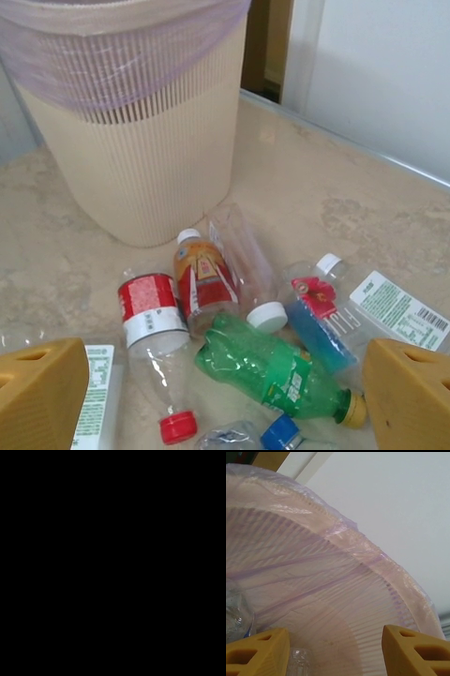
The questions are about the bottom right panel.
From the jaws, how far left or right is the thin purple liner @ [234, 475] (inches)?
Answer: left: 2
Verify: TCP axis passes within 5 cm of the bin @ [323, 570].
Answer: Yes.
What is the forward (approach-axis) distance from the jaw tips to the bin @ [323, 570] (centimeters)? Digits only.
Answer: 11
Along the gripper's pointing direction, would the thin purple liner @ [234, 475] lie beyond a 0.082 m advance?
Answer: No.
